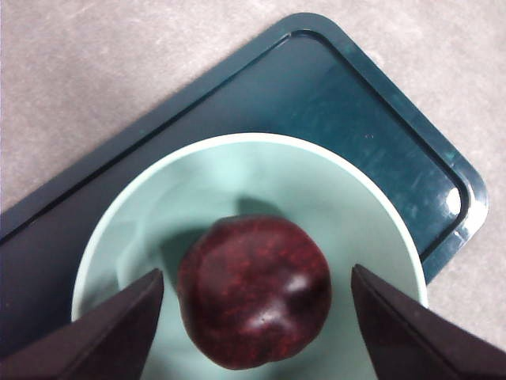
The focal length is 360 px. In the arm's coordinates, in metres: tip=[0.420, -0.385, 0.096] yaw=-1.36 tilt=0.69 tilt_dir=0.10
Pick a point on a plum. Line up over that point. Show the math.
Plum: at (254, 290)
Where the gripper would land: (261, 277)
Gap right in the picture ~ -0.002 m
Gap up in the picture ~ -0.005 m
Picture right, in the arm's axes = (cos(yaw), sin(yaw)) = (cos(-1.36), sin(-1.36)) = (0.209, -0.978)
Picture up, in the arm's axes = (-sin(yaw), cos(yaw)) = (0.978, 0.209)
Move = gap right * picture right + gap up * picture up = -0.002 * (0.209, -0.978) + (-0.005) * (0.978, 0.209) = (-0.005, 0.001) m
Goal = tip + move = (0.420, -0.385) + (-0.005, 0.001) = (0.415, -0.384) m
Length of the move = sqrt((-0.005)**2 + 0.001**2) = 0.005 m
Already lined up (within 0.02 m)? 0.005 < 0.02, so yes
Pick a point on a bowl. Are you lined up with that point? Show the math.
Bowl: at (372, 214)
Where the gripper would land: (261, 277)
Gap right in the picture ~ 0.045 m
Gap up in the picture ~ 0.025 m
Picture right, in the arm's axes = (cos(yaw), sin(yaw)) = (cos(-1.36), sin(-1.36)) = (0.209, -0.978)
Picture up, in the arm's axes = (-sin(yaw), cos(yaw)) = (0.978, 0.209)
Move = gap right * picture right + gap up * picture up = 0.045 * (0.209, -0.978) + 0.025 * (0.978, 0.209) = (0.034, -0.039) m
Goal = tip + move = (0.420, -0.385) + (0.034, -0.039) = (0.454, -0.424) m
Length of the move = sqrt(0.034**2 + (-0.039)**2) = 0.052 m
Lined up (within 0.02 m)? 0.052 >= 0.02, so no
